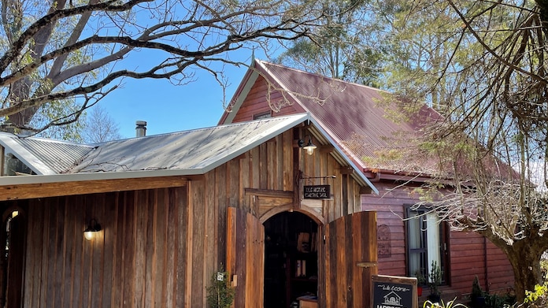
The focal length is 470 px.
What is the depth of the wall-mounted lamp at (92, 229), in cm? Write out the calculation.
Edges: (99, 223), (84, 238)
True size ~ 29.8 cm
Size in the image = sqrt((99 - 84)**2 + (238 - 223)**2) = 21 px
Depth = focal length * true size / size in the image = 470 * 29.8 / 21 = 667.0 cm
